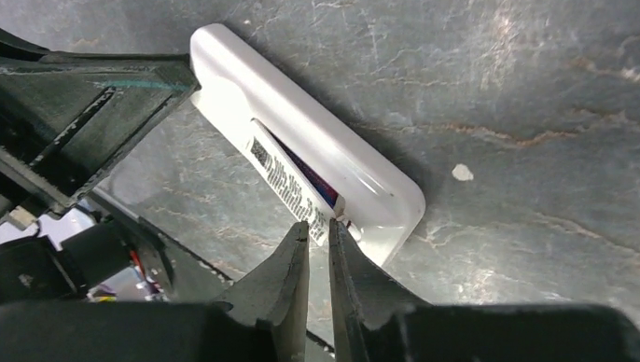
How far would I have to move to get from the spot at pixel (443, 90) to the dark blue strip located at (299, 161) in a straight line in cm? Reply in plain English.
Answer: The vector from the spot at pixel (443, 90) to the dark blue strip located at (299, 161) has a length of 6.1cm.
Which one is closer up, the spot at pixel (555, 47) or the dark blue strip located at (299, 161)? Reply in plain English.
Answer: Of the spot at pixel (555, 47) and the dark blue strip located at (299, 161), the shallower in depth is the spot at pixel (555, 47).
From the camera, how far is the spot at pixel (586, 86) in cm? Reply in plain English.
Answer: The camera depth at the spot at pixel (586, 86) is 10.2cm.
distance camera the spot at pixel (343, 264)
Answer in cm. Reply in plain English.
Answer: From the viewpoint of this photo, the spot at pixel (343, 264) is 10.0cm away.
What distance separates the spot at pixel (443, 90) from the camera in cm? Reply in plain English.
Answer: By my estimate, the spot at pixel (443, 90) is 12.9cm from the camera.
